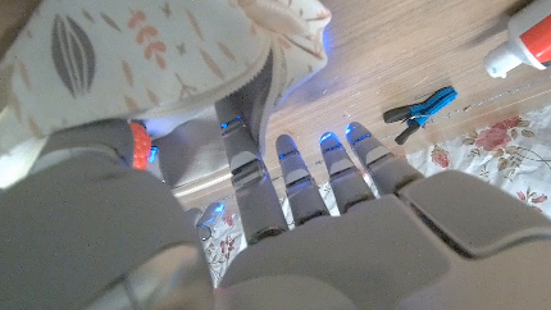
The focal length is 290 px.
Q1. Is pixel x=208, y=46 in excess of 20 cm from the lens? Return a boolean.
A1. False

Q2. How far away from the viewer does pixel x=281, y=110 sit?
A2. Estimated at 22.8 cm.

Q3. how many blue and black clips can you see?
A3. there's just one blue and black clip.

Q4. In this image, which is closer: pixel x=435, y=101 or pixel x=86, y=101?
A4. The nearer one is pixel x=86, y=101.

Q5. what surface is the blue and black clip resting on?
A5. it's on the light wooden tabletop.

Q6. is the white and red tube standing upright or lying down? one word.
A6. lying

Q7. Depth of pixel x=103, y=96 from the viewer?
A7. About 9.2 cm from the camera.

